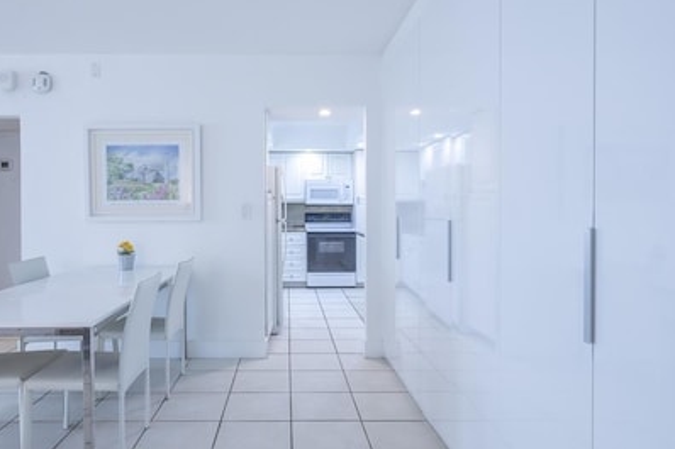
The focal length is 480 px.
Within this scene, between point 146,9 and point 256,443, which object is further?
point 146,9

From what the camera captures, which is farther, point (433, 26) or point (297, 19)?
point (297, 19)

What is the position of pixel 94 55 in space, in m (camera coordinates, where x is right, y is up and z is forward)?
(-2.02, 1.40, 3.74)

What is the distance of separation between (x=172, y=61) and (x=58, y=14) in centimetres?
101

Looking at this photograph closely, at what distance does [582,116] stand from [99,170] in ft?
11.6

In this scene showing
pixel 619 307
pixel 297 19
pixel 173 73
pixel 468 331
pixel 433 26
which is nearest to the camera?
pixel 619 307

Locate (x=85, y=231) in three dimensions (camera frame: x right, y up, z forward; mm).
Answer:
(-2120, -55, 3742)

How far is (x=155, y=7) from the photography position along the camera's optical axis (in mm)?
2938

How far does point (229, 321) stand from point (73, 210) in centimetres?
161

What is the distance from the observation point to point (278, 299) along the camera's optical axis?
4.97 m

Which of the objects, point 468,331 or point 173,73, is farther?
point 173,73

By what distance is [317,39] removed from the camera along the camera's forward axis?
12.1ft

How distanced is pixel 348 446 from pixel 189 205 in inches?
90.7

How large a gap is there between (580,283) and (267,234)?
3047 millimetres

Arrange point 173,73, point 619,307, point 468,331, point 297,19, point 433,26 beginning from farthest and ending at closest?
point 173,73 > point 297,19 > point 433,26 > point 468,331 > point 619,307

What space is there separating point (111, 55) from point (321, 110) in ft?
5.97

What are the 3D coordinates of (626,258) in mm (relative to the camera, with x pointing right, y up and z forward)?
(630, -79, 1194)

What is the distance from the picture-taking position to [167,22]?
3183 mm

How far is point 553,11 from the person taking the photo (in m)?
1.50

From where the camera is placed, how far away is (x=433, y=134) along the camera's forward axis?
2619mm

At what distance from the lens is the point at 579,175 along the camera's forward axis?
4.52 feet

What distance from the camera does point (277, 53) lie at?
3960 mm

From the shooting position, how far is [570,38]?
55.9 inches
